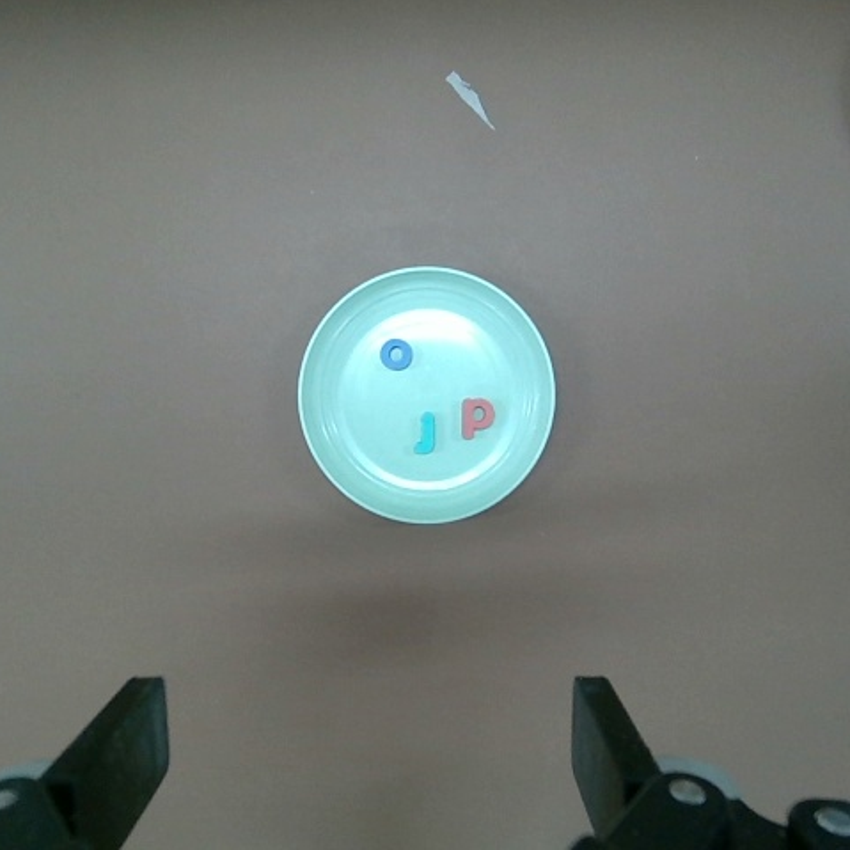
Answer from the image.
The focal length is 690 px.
How much do the fingers need to go left or right to get in line with the plate at pixel (428, 380), in centimetres? No need to be exact. Count left as positive.
Answer: -2
The plate at pixel (428, 380) — how far ahead of the fingertips along the approach axis, in centimetres? No need to be exact.
Answer: 39
